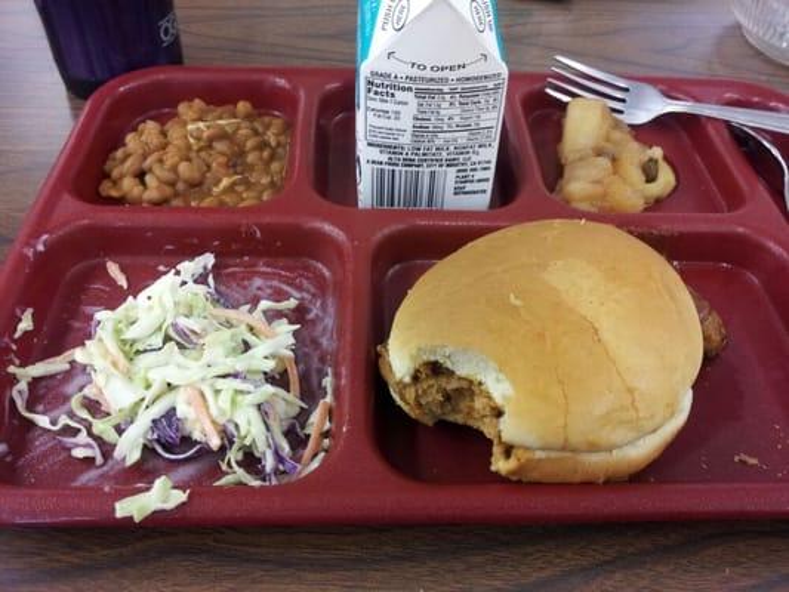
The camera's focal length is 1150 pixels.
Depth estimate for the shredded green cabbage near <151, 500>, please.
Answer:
Roughly 14.9 inches
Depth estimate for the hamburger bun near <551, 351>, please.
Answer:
Roughly 15.2 inches
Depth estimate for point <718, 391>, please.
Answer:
Roughly 17.6 inches
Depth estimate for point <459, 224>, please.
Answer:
Roughly 19.0 inches
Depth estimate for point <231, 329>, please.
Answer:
Roughly 17.7 inches
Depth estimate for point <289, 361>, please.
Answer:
Roughly 17.4 inches
